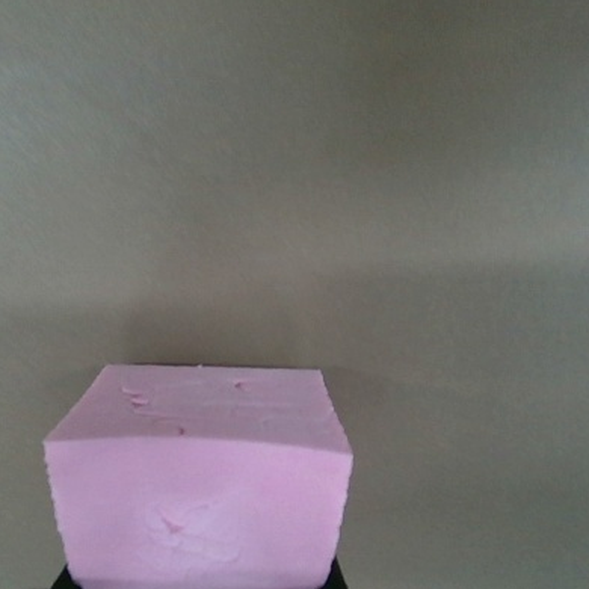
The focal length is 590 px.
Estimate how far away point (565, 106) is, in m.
0.164
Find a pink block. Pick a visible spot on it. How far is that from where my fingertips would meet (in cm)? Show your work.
Where the fingertips would meet: at (206, 584), depth ≈ 16.4 cm
Pink block: at (200, 477), depth ≈ 11.5 cm
Forward = object depth - fingertip depth = 11.5 - 16.4 = -4.9 cm
Right of the fingertips ≈ 0.2 cm
Down from the fingertips ≈ -4.0 cm
Total distance = √(forward² + right² + down²) = √((-4.9)² + 0.2² + (-4.0)²) = 6.3 cm
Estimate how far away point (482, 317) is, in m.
0.178
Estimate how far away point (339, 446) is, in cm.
11.6
